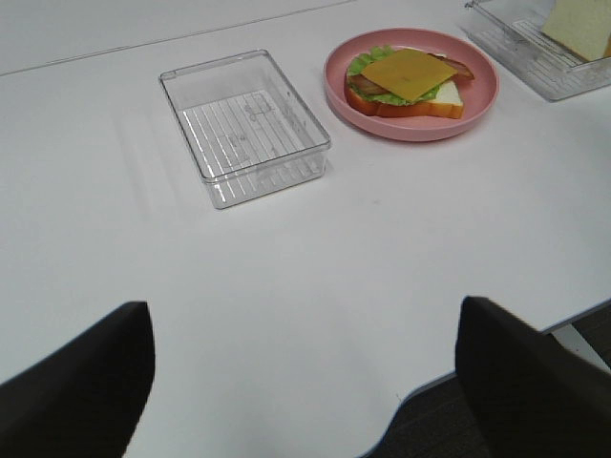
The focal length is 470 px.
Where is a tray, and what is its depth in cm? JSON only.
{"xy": [243, 123], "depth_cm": 56.0}
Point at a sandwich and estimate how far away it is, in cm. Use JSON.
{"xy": [405, 81], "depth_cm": 55.7}
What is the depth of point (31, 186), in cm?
49.2
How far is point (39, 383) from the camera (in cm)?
8.0
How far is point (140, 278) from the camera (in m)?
0.419
